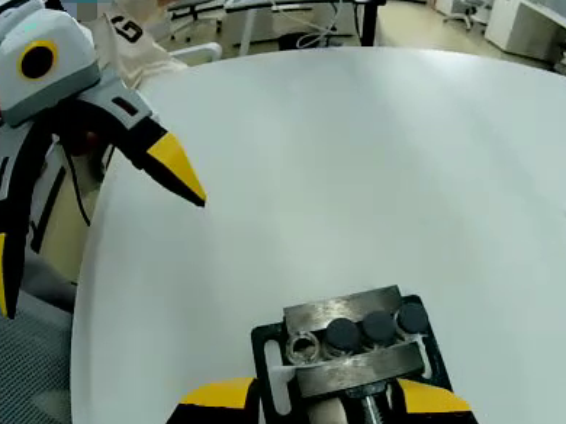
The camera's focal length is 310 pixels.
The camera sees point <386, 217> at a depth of 0.29 meters.
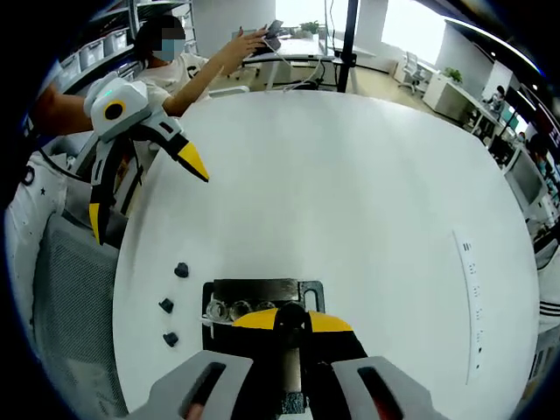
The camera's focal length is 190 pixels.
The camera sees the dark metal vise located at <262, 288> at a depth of 0.16 meters.
